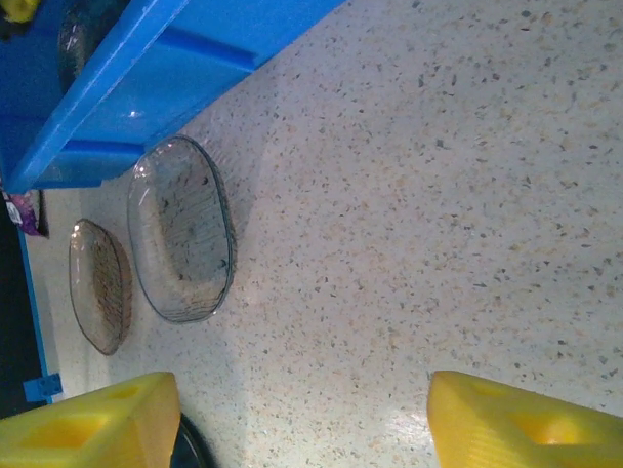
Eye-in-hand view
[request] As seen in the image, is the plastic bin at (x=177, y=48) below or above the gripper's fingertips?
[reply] above
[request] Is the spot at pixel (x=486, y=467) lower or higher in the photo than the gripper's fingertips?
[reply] lower
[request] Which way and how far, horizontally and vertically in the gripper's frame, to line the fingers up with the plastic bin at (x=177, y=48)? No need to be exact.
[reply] left: 2 inches, up: 3 inches
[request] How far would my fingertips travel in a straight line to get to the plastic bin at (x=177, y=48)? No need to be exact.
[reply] 7 inches
